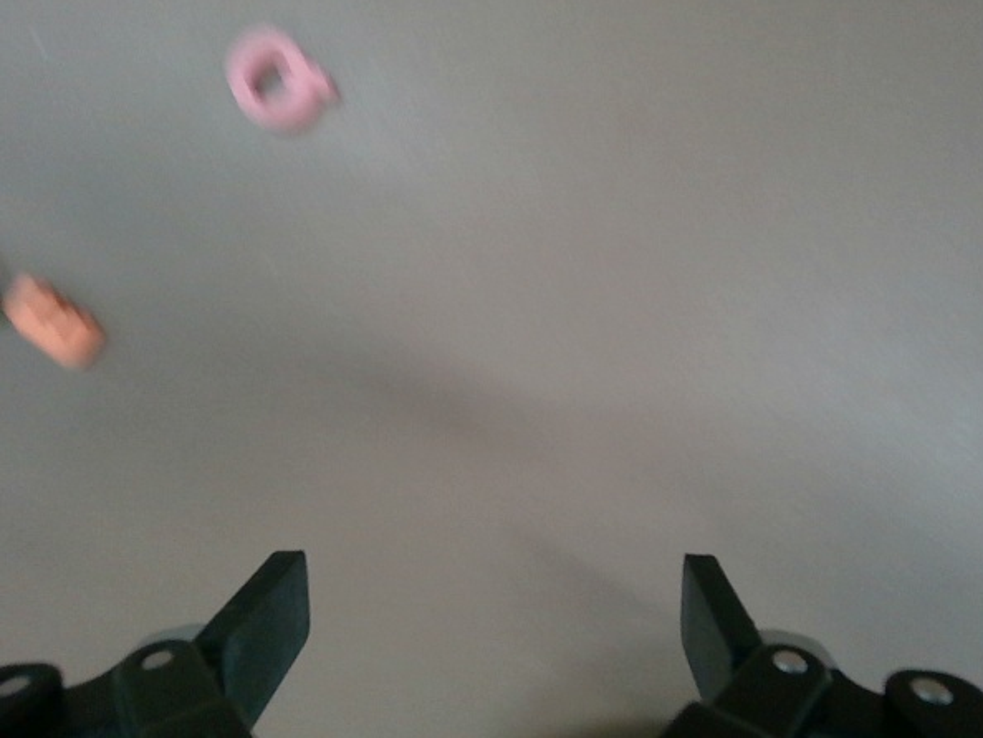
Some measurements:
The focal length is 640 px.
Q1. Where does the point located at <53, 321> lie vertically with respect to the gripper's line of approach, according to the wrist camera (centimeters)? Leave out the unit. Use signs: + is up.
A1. 6.4

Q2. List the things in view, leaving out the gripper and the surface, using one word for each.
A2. Ring, block

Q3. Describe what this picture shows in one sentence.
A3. Two black gripper jaws reach over a plain grey surface with a pink ring-shaped piece near the top and a small orange piece at the left edge.

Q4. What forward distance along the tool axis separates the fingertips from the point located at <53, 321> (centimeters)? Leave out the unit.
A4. 10.5

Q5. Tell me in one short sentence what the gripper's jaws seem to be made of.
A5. They look like black plastic or metal.

